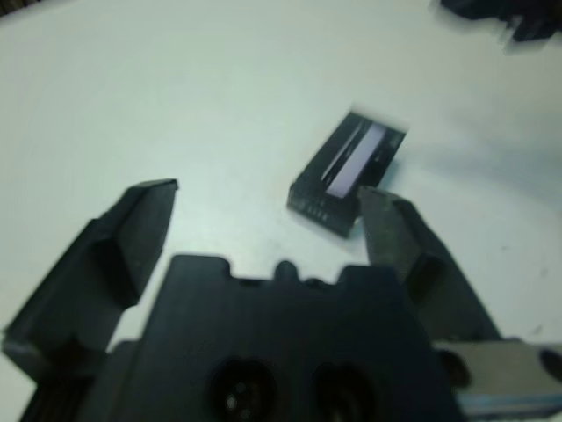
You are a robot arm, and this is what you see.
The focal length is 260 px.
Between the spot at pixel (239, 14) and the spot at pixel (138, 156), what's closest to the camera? The spot at pixel (138, 156), I think.
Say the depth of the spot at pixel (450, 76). I'd say 354 mm.
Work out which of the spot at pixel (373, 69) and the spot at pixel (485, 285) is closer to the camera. Looks like the spot at pixel (485, 285).
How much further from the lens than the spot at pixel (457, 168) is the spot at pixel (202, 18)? Just about 156 mm.
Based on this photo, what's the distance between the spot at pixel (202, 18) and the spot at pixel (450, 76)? 378 mm
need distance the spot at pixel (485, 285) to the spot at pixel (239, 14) 492 mm or so.
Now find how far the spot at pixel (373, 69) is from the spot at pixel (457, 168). Approximately 187 mm.
